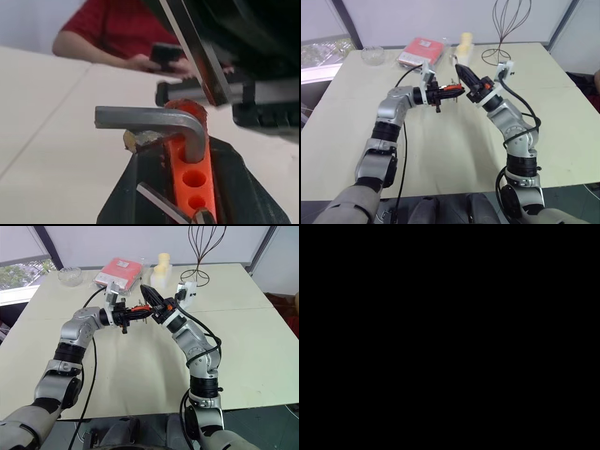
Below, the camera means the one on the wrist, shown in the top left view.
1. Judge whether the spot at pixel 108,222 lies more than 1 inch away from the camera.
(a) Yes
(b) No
(a)
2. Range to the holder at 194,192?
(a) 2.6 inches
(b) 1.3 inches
(a)
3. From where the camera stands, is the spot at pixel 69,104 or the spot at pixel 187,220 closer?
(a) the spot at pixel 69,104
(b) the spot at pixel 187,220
(b)
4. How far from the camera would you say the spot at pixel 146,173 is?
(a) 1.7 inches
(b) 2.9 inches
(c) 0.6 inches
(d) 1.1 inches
(b)
